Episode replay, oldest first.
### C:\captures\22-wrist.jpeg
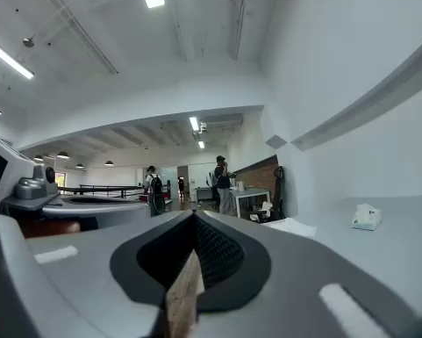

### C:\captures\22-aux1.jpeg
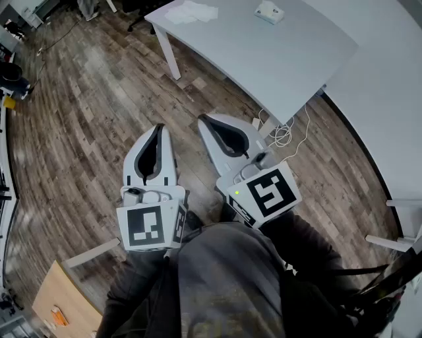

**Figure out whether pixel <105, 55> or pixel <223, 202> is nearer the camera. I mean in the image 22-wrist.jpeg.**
pixel <105, 55>

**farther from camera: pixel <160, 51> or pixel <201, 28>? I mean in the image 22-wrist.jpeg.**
pixel <160, 51>

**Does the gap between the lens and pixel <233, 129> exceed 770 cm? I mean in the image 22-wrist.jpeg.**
no

